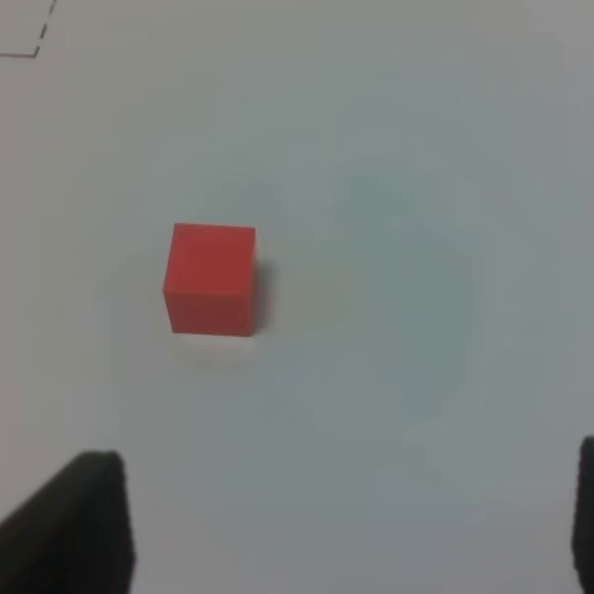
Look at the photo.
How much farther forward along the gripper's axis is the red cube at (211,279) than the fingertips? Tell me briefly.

About 0.250 m along the axis.

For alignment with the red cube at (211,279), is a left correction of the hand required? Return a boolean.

true

